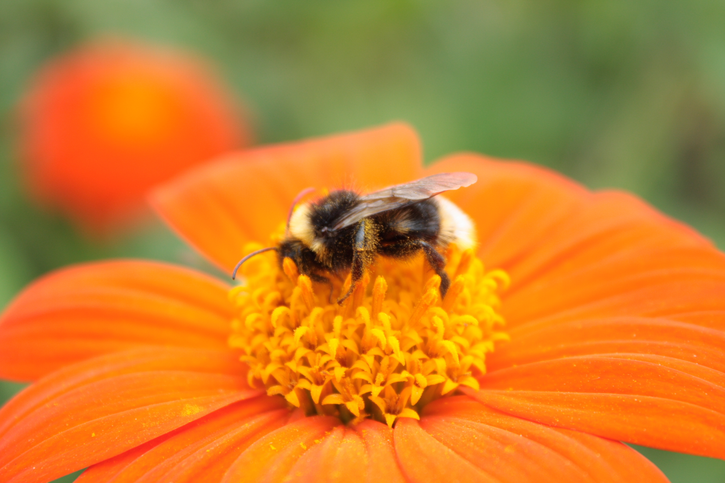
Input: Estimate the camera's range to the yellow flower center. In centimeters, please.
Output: 7.4 cm.
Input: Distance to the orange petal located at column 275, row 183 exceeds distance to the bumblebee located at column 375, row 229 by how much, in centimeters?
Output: 2.1 cm.
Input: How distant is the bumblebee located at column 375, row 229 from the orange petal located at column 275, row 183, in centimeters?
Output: 2.4 cm.
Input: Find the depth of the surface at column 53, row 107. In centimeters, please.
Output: 12.7 cm.
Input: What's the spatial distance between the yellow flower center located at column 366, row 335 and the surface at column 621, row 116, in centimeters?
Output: 6.3 cm.
